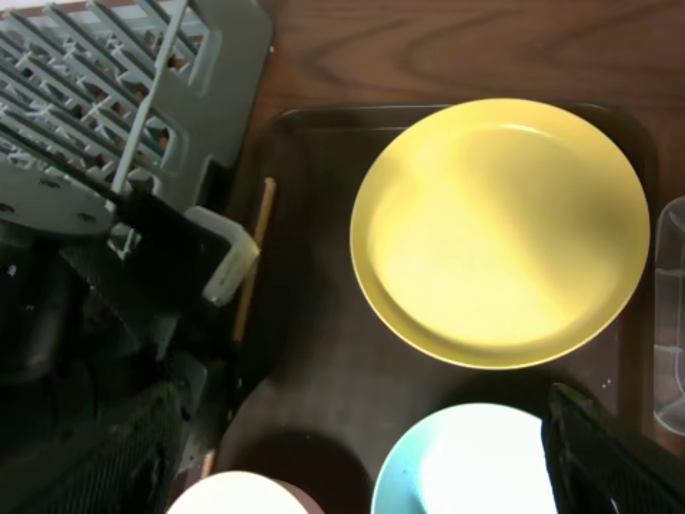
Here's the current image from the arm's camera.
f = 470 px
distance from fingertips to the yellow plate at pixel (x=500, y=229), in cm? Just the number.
24.4
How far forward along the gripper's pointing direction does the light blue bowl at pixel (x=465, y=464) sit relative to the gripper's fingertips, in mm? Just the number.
127
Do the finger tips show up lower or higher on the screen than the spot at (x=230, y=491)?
Higher.
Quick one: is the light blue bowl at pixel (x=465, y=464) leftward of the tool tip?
Nope.
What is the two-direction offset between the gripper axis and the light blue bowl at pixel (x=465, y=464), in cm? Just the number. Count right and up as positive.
6.5, -15.6
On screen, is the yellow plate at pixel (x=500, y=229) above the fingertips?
Yep.
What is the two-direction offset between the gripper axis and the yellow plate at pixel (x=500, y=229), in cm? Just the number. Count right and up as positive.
9.6, -4.3
